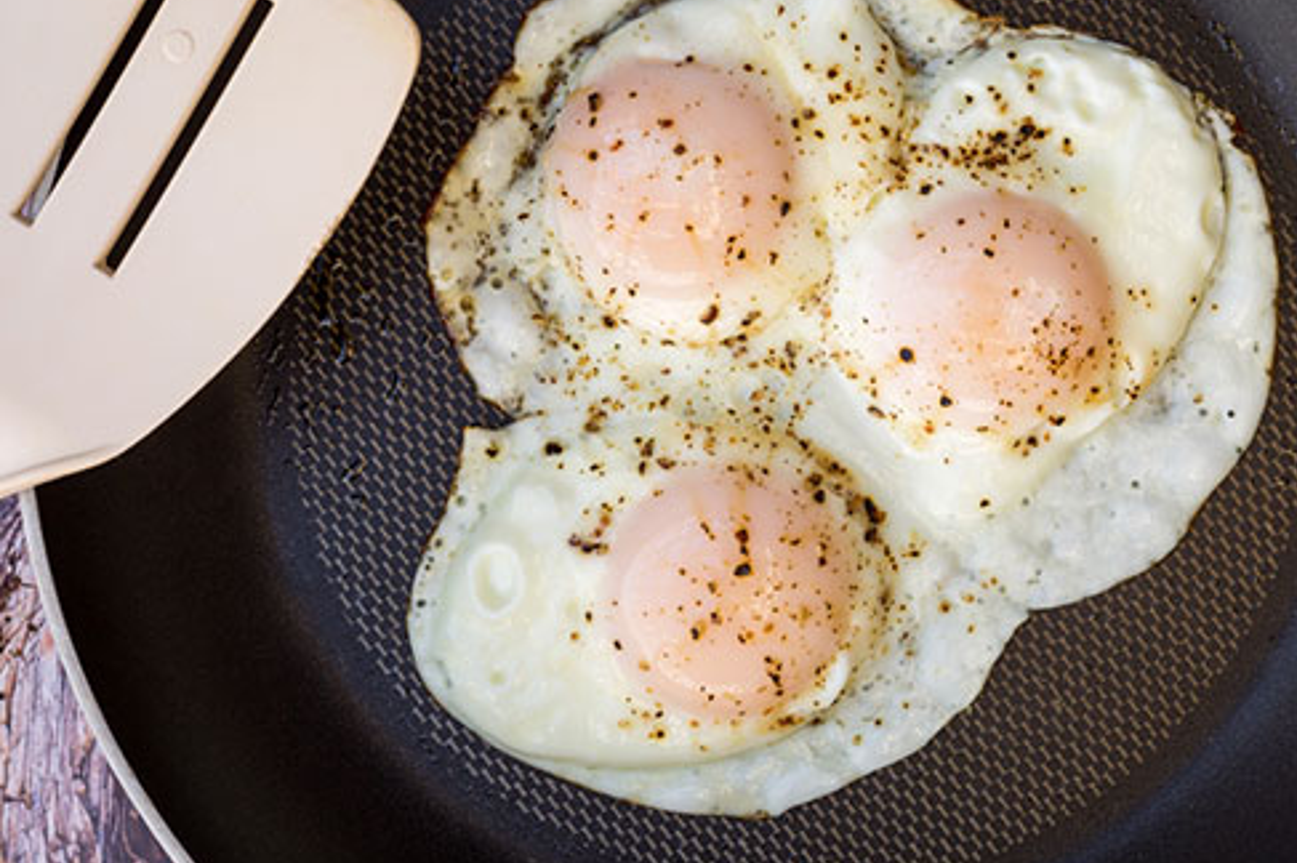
The depth at the spatula slot at <190, 131> is 28 cm.
From the lens, the surface at <1226, 278> is about 29 cm away.
The camera is separated from the egg yolk at <669, 187> by 27 cm.
Judging by eye, the surface at <435, 203> is 29 cm from the camera.
